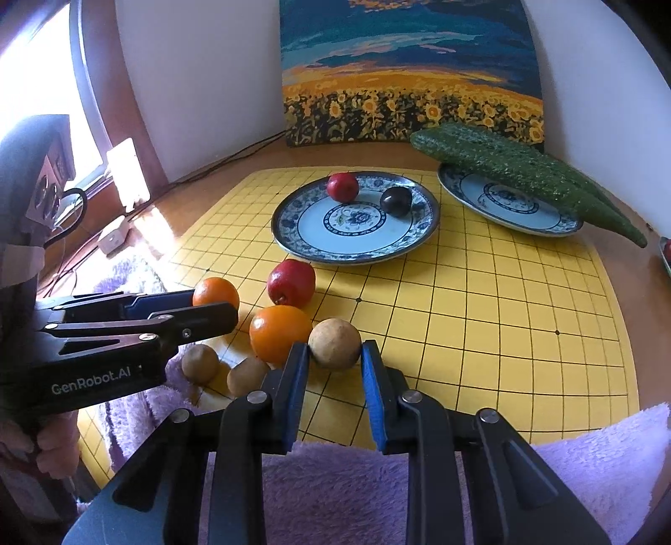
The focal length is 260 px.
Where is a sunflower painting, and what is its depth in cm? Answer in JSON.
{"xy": [369, 68], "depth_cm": 33.5}
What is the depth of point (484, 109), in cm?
31.3
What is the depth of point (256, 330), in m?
0.13
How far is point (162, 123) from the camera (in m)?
0.38
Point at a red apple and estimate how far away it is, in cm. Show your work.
Position in the image: (289, 286)
Opposite edges: (268, 279), (315, 286)
Apparent size = √((315 − 268)² + (286 − 279)²) = 48 px
Physical size ≈ 3.0 cm
Depth = focal length × physical size ÷ apparent size = 260 × 3.0 ÷ 48 = 16.2 cm
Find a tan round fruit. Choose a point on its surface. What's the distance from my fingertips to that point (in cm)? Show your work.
Where the fingertips would meet: at (338, 352), depth ≈ 12.9 cm
Tan round fruit: at (334, 341), depth ≈ 11.2 cm
Forward = object depth − fingertip depth = 11.2 − 12.9 = -1.7 cm
Right of the fingertips ≈ -0.2 cm
Down from the fingertips ≈ -1.0 cm
Distance = √(forward² + right² + down²) = √((-1.7)² + (-0.2)² + (-1.0)²) = 2.0 cm
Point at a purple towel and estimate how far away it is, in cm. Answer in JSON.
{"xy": [325, 494], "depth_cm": 7.6}
